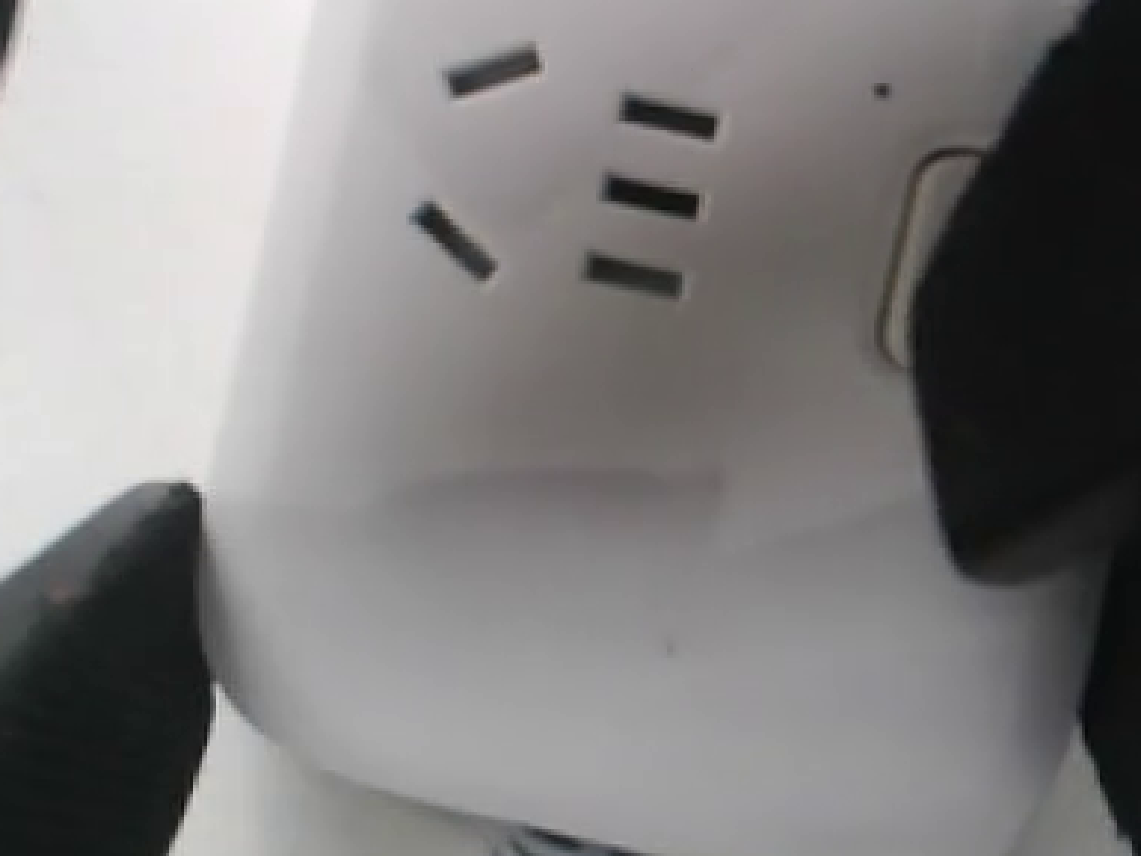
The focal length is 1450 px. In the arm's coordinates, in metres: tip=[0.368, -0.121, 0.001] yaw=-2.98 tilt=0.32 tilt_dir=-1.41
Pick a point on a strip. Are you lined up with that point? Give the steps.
Strip: pixel (585, 348)
Spot straight below the gripper: (657, 643)
Error right in the image ~ -0.006 m
Error up in the image ~ 0.025 m
Image right, in the arm's axes = (cos(yaw), sin(yaw)) = (cos(-2.98), sin(-2.98)) = (-0.987, -0.161)
Image up, in the arm's axes = (-sin(yaw), cos(yaw)) = (0.161, -0.987)
Move = error right * image right + error up * image up = -0.006 * (-0.987, -0.161) + 0.025 * (0.161, -0.987) = (0.010, -0.024) m
Target = tip + move = (0.368, -0.121) + (0.010, -0.024) = (0.378, -0.145) m
Length of the move = sqrt(0.010**2 + (-0.024)**2) = 0.026 m
Lined up (within 0.02 m)? 0.026 >= 0.02, so no
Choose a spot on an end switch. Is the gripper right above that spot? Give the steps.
End switch: pixel (914, 247)
Spot straight below the gripper: (657, 643)
Error right in the image ~ 0.019 m
Error up in the image ~ 0.033 m
Image right, in the arm's axes = (cos(yaw), sin(yaw)) = (cos(-2.98), sin(-2.98)) = (-0.987, -0.161)
Image up, in the arm's axes = (-sin(yaw), cos(yaw)) = (0.161, -0.987)
Move = error right * image right + error up * image up = 0.019 * (-0.987, -0.161) + 0.033 * (0.161, -0.987) = (-0.013, -0.036) m
Target = tip + move = (0.368, -0.121) + (-0.013, -0.036) = (0.355, -0.157) m
Length of the move = sqrt((-0.013)**2 + (-0.036)**2) = 0.038 m
Lined up (within 0.02 m)? 0.038 >= 0.02, so no
